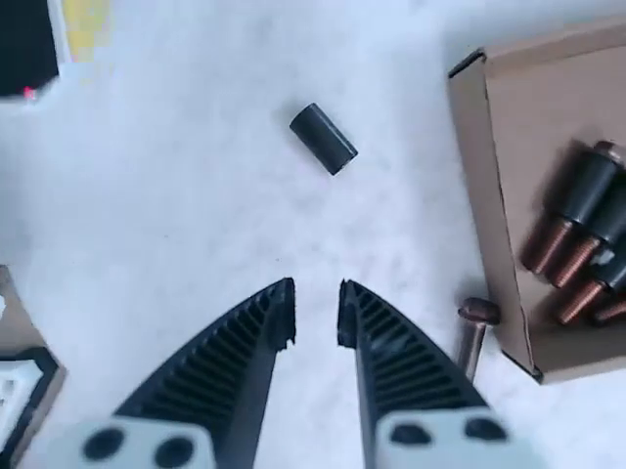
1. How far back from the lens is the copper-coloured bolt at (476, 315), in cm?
Roughly 23.2 centimeters.
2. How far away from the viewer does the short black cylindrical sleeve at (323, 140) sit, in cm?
22.1 centimeters.
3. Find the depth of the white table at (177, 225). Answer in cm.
The depth is 23.3 centimeters.
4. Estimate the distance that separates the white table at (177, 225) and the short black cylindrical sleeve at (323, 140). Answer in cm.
Just about 8.8 centimeters.
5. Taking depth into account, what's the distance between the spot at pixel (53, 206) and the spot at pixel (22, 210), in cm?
About 1.6 centimeters, straight-line.
